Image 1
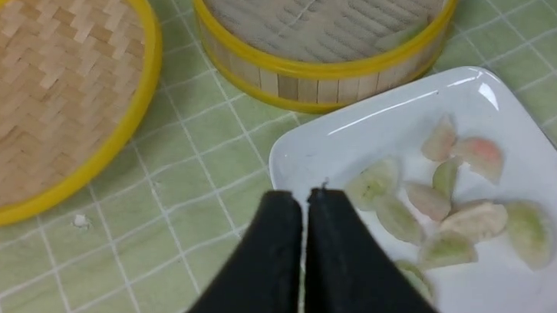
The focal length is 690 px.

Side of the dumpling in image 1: right.
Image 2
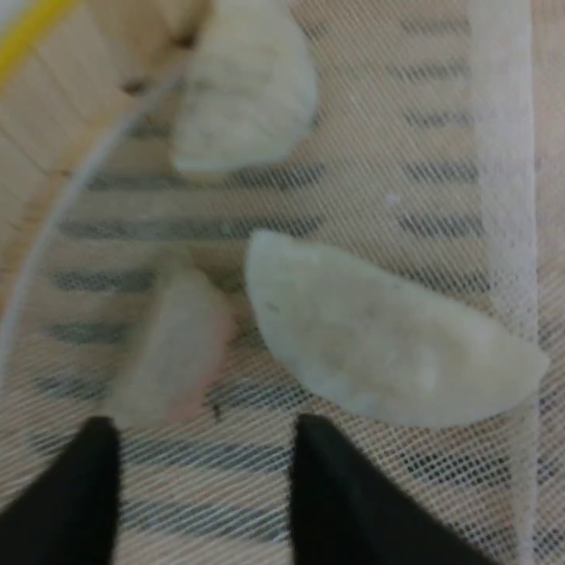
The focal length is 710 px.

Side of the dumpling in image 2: right.
